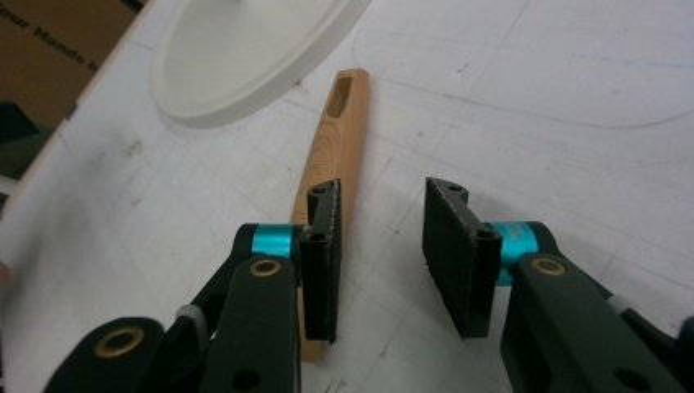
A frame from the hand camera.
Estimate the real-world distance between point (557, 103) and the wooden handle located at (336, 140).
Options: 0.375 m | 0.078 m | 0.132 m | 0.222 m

0.078 m

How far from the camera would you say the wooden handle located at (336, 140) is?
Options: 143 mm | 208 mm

143 mm

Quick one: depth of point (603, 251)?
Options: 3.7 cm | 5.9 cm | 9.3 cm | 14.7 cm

9.3 cm

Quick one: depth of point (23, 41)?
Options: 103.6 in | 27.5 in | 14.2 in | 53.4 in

53.4 in

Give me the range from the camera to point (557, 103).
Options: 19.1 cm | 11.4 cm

11.4 cm

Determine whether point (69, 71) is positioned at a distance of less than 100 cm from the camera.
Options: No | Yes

No

